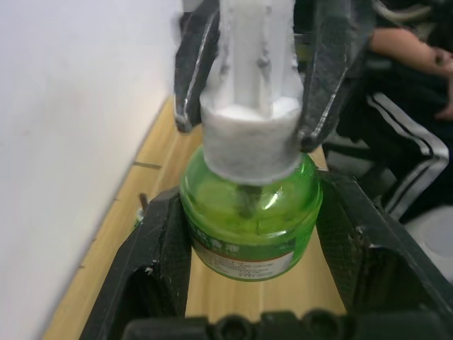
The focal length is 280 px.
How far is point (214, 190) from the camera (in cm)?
7.1
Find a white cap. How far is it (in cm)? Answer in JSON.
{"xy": [249, 134], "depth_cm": 5.8}
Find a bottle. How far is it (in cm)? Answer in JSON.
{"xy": [248, 219], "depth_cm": 6.9}
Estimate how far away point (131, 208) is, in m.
0.325
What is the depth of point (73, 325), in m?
0.230
